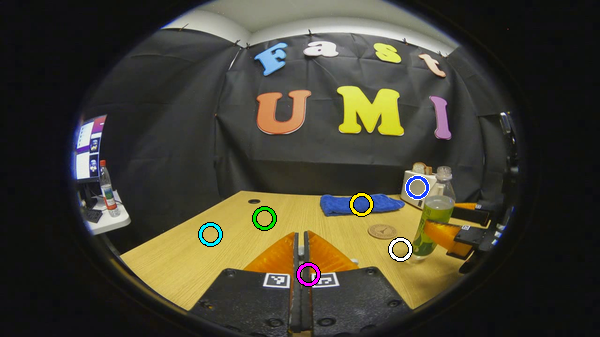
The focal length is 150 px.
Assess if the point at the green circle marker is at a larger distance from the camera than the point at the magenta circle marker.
Yes.
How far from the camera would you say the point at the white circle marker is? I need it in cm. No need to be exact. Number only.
25
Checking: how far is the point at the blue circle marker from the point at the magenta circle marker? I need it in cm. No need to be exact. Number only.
61
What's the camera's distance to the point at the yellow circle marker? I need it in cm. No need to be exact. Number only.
52
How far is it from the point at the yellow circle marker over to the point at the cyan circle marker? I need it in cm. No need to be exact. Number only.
51
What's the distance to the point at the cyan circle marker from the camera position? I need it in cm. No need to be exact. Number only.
31
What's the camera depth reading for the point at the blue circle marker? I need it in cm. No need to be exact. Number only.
47
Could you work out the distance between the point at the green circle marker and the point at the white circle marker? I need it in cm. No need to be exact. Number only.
41
